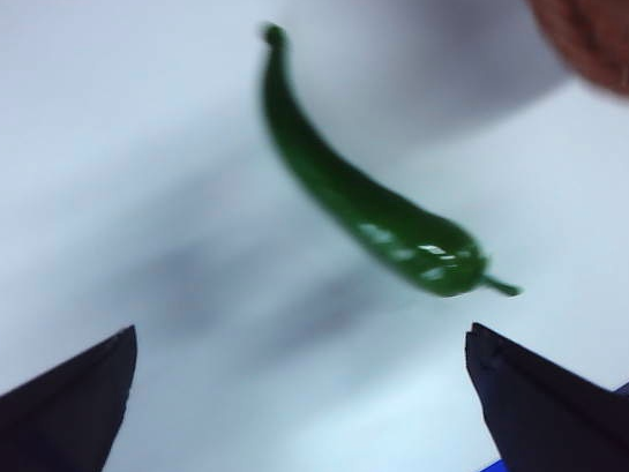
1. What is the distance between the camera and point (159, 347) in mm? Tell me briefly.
Looking through the camera, point (159, 347) is about 249 mm away.
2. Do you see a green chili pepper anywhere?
Yes
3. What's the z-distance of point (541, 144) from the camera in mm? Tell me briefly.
From where the picture was taken, point (541, 144) is about 267 mm away.
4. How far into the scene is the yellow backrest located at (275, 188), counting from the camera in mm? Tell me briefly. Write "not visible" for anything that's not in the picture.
not visible
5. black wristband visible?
No
